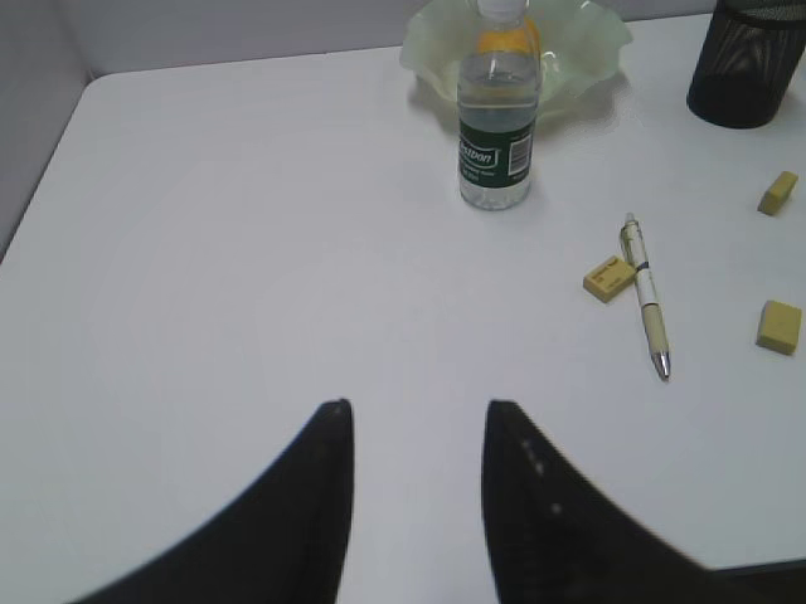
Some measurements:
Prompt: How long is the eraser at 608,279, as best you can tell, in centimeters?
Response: 3.5

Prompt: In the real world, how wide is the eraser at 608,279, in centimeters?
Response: 2.3

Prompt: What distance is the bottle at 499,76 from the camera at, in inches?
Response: 16.9

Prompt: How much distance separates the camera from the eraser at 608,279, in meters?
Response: 0.436

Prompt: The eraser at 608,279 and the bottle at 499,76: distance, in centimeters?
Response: 16.1

